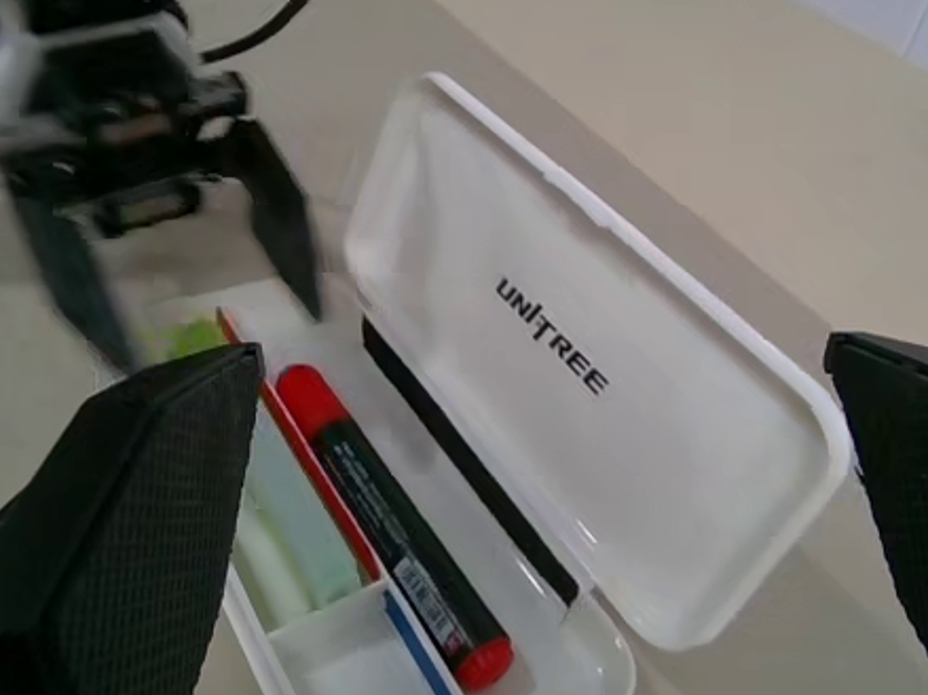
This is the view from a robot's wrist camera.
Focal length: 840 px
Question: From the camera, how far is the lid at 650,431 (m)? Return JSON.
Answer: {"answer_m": 0.227}

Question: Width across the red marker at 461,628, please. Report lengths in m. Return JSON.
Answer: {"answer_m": 0.016}

